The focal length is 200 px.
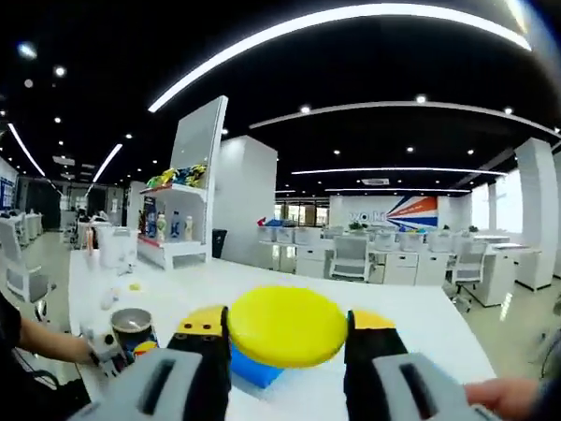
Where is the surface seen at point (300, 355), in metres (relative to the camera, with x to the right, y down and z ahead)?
(0.008, 0.059, 0.064)

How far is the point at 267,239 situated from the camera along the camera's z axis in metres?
2.975

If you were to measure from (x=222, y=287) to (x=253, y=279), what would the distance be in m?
0.233

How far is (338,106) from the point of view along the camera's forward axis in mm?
2507

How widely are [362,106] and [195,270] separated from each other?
9.197 ft

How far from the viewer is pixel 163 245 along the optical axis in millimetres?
1036

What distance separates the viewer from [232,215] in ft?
10.131

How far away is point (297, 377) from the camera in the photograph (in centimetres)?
31.3

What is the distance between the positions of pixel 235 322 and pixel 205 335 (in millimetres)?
18

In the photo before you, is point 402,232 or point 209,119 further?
point 402,232

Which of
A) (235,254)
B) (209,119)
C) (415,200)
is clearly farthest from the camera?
(415,200)

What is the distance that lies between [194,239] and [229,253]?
161.4cm

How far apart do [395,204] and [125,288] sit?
261.08 inches

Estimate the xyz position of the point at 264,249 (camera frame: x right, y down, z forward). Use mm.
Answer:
(-292, 690, 3461)

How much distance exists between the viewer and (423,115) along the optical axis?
2.353 metres

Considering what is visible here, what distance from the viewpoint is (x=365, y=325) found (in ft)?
0.242

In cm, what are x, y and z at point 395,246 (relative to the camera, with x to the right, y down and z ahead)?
(140.6, 43.6, 208.7)

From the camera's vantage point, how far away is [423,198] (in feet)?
16.996

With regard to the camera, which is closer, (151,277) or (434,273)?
(151,277)

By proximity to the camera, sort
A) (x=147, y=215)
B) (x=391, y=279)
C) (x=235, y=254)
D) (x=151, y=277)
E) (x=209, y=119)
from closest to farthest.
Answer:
(x=151, y=277), (x=147, y=215), (x=209, y=119), (x=391, y=279), (x=235, y=254)

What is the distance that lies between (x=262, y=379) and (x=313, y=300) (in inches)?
12.81

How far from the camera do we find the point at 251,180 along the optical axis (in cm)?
336.9
